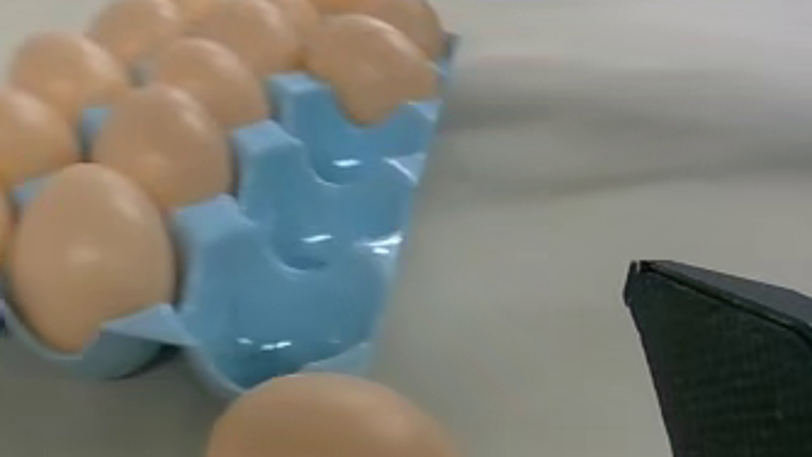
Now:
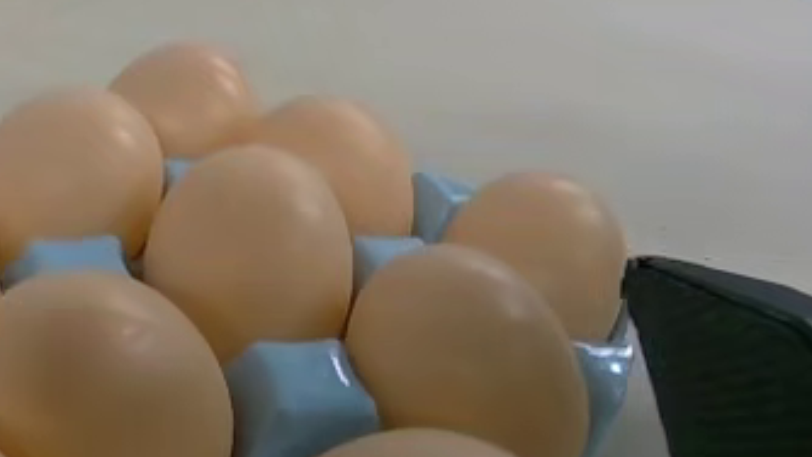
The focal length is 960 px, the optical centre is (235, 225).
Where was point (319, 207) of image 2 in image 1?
[283, 24]
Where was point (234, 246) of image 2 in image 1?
[242, 48]
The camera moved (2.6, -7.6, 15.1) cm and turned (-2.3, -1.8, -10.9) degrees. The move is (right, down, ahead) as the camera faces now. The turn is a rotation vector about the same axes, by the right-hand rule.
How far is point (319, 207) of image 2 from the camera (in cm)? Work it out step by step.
Match in image 1: (283, 24)
Lens distortion: small
Without the rotation = (283, 24) rotated by (2.3, 1.8, 10.9) degrees = (355, -1)
Shift in y = -1 - 207 = -208 px
Pixels from centre = -1 - 225 = -226 px
Depth = (focal length × move down - pixels from centre × move ahead) / shift = (960 × (-7.6) - (-226) × 15.1) / (-208) = (-7296 - (-3412.6)) / (-208) = -3883.4 / (-208) = 18.7 cm
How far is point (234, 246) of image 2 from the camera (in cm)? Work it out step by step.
Match in image 1: (242, 48)
Lens distortion: small
Without the rotation = (242, 48) rotated by (2.3, 1.8, 10.9) degrees = (310, 15)
Shift in y = 15 - 246 = -231 px
Pixels from centre = 15 - 225 = -210 px
Depth = (focal length × move down - pixels from centre × move ahead) / shift = (960 × (-7.6) - (-210) × 15.1) / (-231) = (-7296 - (-3171)) / (-231) = -4125 / (-231) = 17.9 cm
